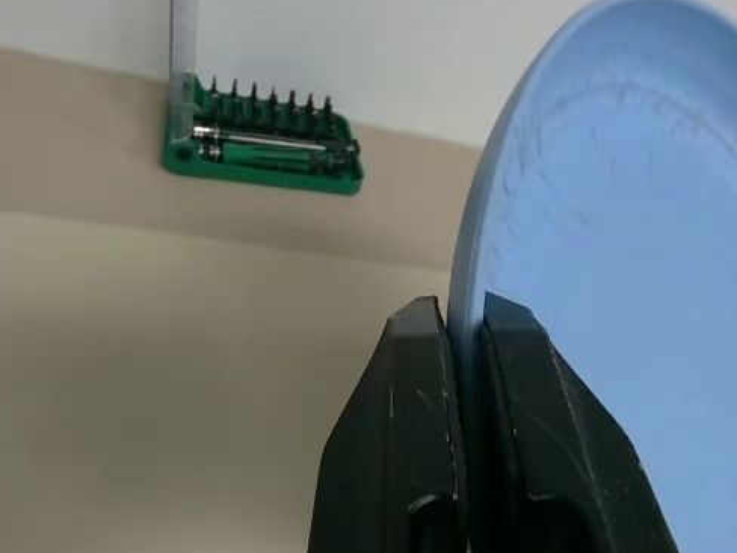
### Find which of the surface at [607, 466] and the surface at [331, 207] lies farther from the camera. Tell me briefly.
Probably the surface at [331, 207].

### Find which of the surface at [240, 156] and the surface at [656, 201] lies farther from the camera. Tell me briefly.
Probably the surface at [240, 156].

### Find which of the surface at [520, 422] and the surface at [619, 215] lies farther from the camera. Tell me briefly.
Probably the surface at [619, 215].

### Camera distance of the surface at [545, 157]? No need to be exact. Tell me briefly.
Roughly 13 cm.

### Measure the straight-line distance from the surface at [656, 201] to the surface at [520, 422]. No need to be exact. Tell me briefly.
My estimate is 11 cm.

### What's the spatial distance between the surface at [619, 215] and the surface at [331, 207]? No need to be exact. Tell me briefly.
roughly 35 cm

